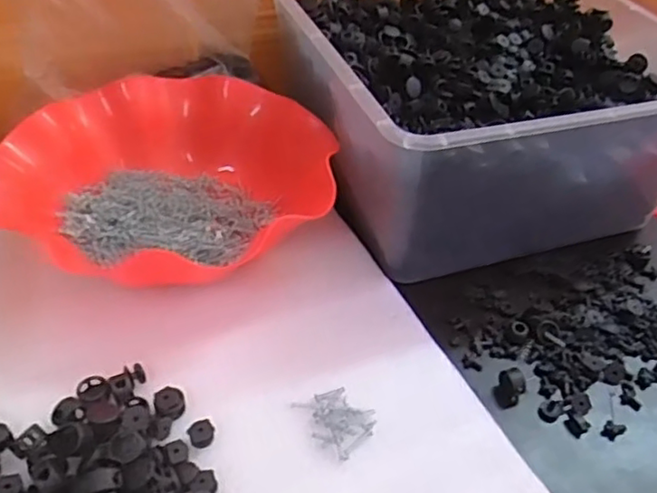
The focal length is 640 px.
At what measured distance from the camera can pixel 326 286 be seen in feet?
1.43

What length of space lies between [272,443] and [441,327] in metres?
0.14

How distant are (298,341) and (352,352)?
3.5cm

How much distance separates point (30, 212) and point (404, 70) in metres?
0.29

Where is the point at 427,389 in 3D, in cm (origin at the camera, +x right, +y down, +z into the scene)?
(6.0, 8.6, 38.4)

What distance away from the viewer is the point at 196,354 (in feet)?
1.30

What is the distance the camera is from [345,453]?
1.157 feet

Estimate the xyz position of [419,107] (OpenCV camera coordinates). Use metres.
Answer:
(0.072, -0.110, 0.499)

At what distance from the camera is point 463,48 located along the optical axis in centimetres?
56.4

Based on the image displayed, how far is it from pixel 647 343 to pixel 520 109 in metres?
0.21

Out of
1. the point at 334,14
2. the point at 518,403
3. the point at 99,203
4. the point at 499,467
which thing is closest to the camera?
the point at 499,467

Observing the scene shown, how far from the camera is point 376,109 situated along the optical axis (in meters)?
0.38

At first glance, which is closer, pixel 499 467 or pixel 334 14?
pixel 499 467

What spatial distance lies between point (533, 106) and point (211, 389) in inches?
13.16

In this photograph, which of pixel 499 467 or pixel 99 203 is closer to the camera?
pixel 499 467

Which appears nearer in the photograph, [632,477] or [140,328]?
[632,477]

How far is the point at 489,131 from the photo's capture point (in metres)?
0.36

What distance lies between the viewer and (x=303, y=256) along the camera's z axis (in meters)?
0.45

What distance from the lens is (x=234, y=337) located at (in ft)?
1.33

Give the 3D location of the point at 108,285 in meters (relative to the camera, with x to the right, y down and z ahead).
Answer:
(-0.143, 0.025, 0.425)

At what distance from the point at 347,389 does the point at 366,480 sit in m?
0.06

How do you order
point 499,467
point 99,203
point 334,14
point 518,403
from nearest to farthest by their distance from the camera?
point 499,467 → point 518,403 → point 99,203 → point 334,14

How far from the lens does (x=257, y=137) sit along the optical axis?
1.689 feet
